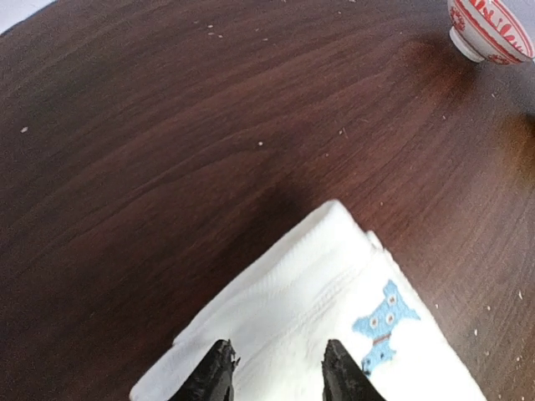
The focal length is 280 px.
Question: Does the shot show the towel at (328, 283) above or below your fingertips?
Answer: The towel at (328, 283) appears above the fingertips in the shot.

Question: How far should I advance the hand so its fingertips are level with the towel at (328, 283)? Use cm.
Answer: The towel at (328, 283) is 3.4 centimeters ahead.

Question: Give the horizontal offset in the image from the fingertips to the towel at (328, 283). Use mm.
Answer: Just about 22 millimeters to the right.

